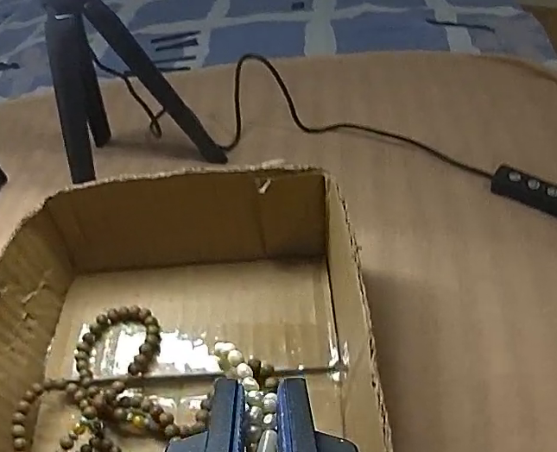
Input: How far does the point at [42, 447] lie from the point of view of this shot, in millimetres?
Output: 224
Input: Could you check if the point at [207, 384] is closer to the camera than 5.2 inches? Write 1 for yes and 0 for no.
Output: 0
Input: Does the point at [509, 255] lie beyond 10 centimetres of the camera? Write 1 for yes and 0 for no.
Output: 1
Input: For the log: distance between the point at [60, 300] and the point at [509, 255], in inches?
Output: 10.4
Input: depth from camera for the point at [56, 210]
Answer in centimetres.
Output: 27.9
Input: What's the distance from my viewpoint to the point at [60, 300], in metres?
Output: 0.287
